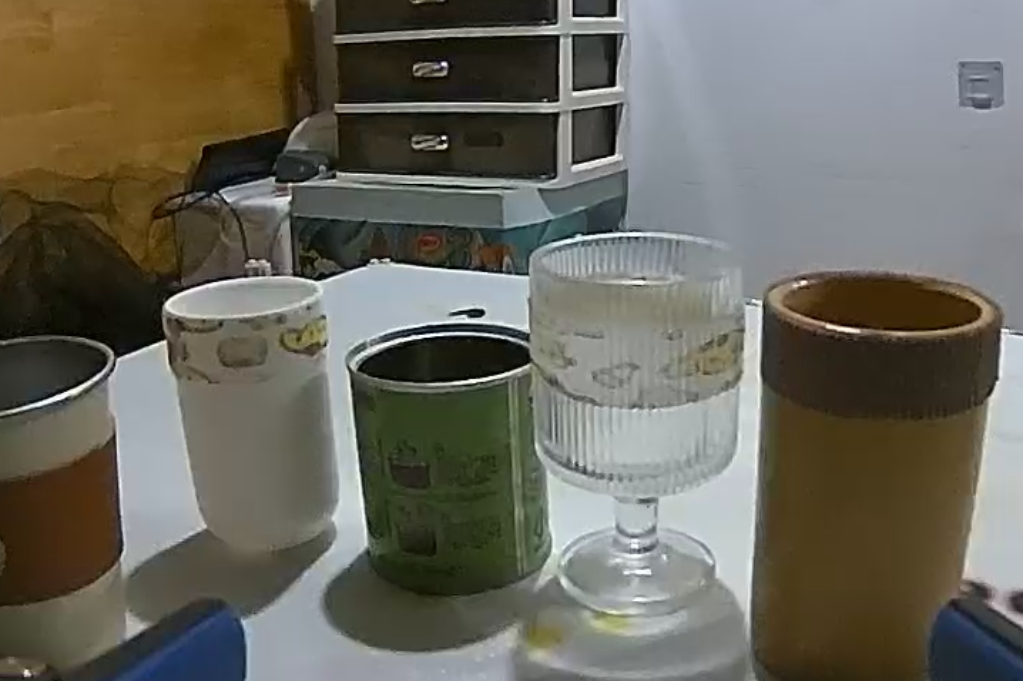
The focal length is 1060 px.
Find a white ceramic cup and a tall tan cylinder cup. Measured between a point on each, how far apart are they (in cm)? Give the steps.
White ceramic cup: at (252, 336), depth ≈ 37.7 cm
Tall tan cylinder cup: at (876, 368), depth ≈ 28.2 cm
Offset in the image plane ≈ 20.3 cm
Depth offset = 37.7 - 28.2 = 9.5 cm
Total distance = √(offset in the image plane² + depth offset²) = √(20.3² + 9.5²) = 22.4 cm
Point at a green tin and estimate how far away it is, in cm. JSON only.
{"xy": [442, 401], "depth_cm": 36.3}
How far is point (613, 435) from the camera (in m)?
0.34
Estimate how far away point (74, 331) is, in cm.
101.3
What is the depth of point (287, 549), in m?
0.42
